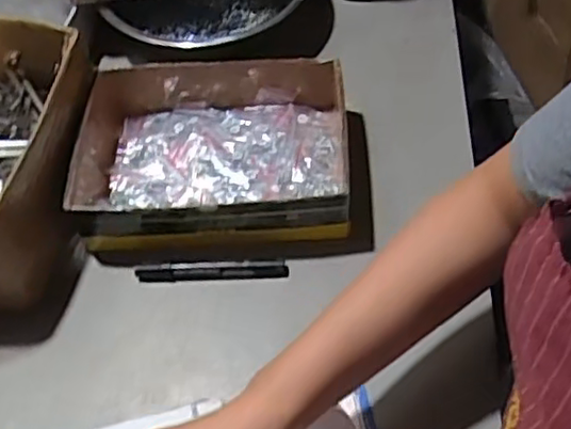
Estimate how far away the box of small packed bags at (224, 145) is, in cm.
68.2
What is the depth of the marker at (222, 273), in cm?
62.5
